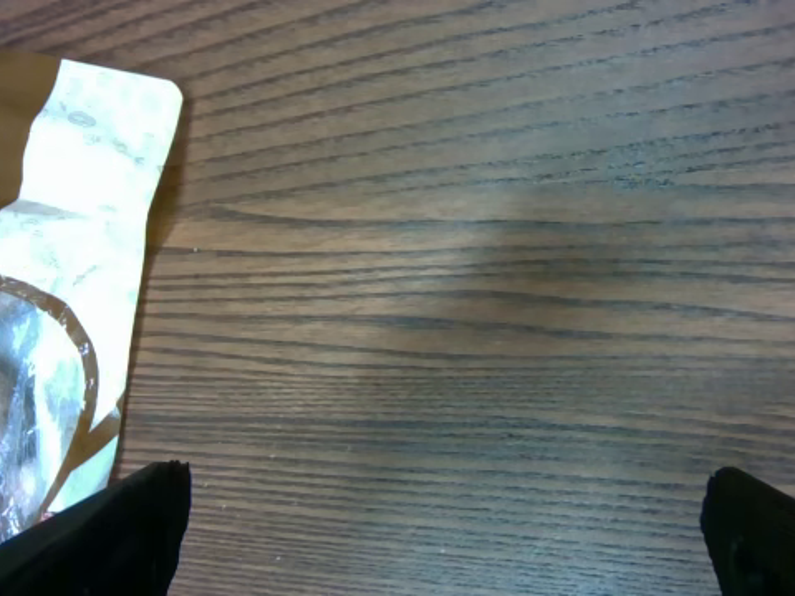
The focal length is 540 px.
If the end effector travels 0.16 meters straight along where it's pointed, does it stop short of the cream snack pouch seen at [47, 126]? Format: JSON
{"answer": false}
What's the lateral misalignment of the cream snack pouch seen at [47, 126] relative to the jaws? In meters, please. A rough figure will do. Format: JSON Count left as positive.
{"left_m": 0.13}
